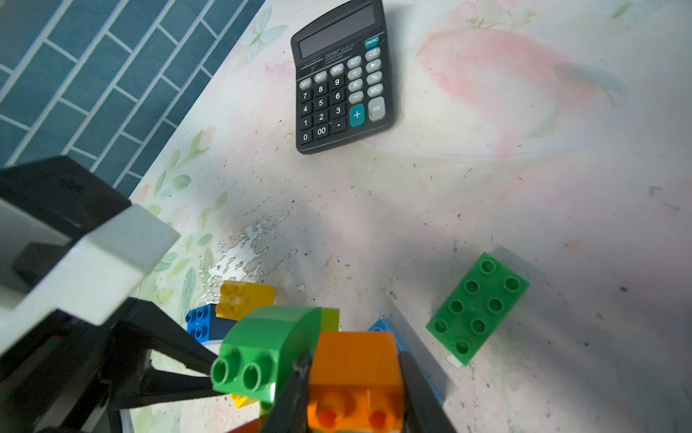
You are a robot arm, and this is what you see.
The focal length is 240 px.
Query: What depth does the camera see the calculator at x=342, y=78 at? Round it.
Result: 28 cm
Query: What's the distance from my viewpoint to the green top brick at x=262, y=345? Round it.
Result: 9 cm
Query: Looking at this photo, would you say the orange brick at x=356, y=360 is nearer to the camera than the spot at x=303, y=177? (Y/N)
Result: Y
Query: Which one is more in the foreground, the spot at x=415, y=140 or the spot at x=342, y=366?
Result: The spot at x=342, y=366
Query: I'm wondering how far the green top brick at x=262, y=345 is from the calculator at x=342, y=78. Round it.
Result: 27 cm
